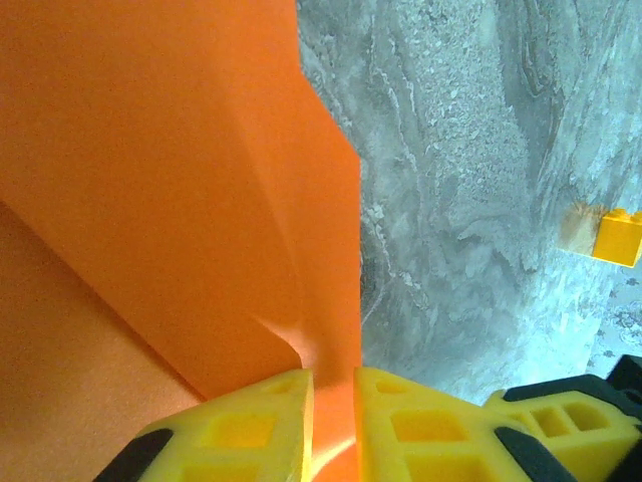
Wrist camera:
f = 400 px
[request] State how much farther from the camera the point at (542, 355) is than the point at (533, 140).
[reply] 138 millimetres
[request] State how much farther from the camera the point at (375, 44) is than the orange paper seen at (150, 201).
[reply] 33 millimetres
[request] State how much farther from the camera the point at (502, 238) is than the point at (47, 276).
[reply] 133 millimetres
[request] how far away is the point at (334, 305) from the camera in this shot
[reply] 99 millimetres
[request] For this image, determine the depth of the point at (317, 210).
[reply] 90 millimetres
[request] dist the point at (47, 276) to the orange paper seen at (150, 201)?
[reply] 18 millimetres
